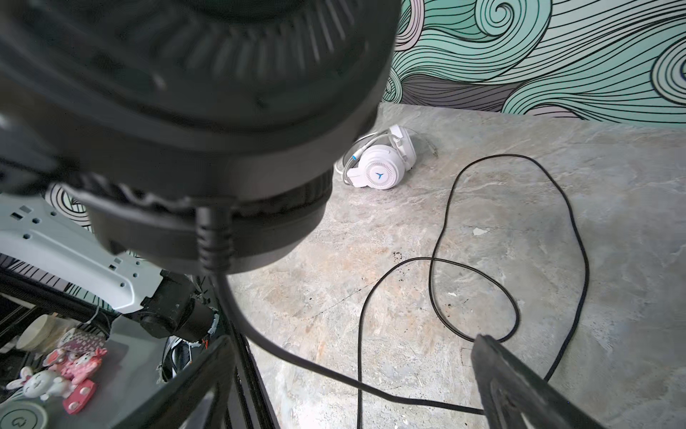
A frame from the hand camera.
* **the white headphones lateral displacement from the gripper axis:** right: 7 cm
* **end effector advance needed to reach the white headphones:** 42 cm
